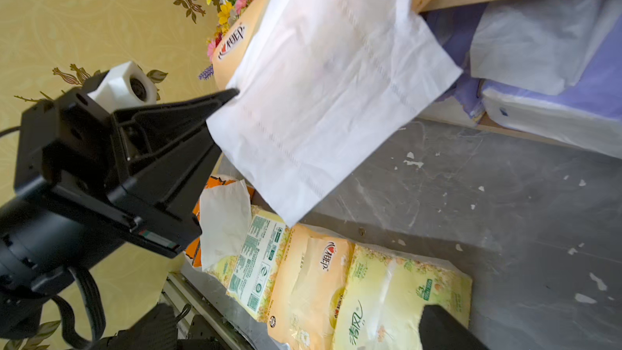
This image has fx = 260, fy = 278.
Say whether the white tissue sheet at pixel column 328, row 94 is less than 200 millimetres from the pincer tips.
yes
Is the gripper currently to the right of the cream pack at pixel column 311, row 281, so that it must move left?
no
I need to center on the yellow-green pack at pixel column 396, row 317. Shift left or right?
The side of the gripper that the yellow-green pack at pixel column 396, row 317 is on is the right.
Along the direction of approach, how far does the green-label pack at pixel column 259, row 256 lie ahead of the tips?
Depth-wise, along the approach, the green-label pack at pixel column 259, row 256 lies in front of the fingers by 19.8 centimetres.
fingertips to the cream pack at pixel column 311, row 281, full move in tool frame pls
Measured from the fingertips in the gripper frame, the cream pack at pixel column 311, row 281 lies 1.8 centimetres right, 13.6 centimetres down and 13.6 centimetres forward.
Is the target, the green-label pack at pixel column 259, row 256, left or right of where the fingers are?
To reach the green-label pack at pixel column 259, row 256, the hand has to go left.
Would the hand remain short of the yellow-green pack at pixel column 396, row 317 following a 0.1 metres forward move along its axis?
no
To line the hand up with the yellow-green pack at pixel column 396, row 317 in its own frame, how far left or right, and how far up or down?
Aligning the claw with the yellow-green pack at pixel column 396, row 317 in the gripper's frame takes 8.1 centimetres right and 10.7 centimetres down.
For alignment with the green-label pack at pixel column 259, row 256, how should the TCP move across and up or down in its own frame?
To center the green-label pack at pixel column 259, row 256 on the tool axis, the gripper moves 4.6 centimetres left and 16.4 centimetres down.
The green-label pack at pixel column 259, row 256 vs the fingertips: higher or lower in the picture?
The green-label pack at pixel column 259, row 256 is higher in the picture.
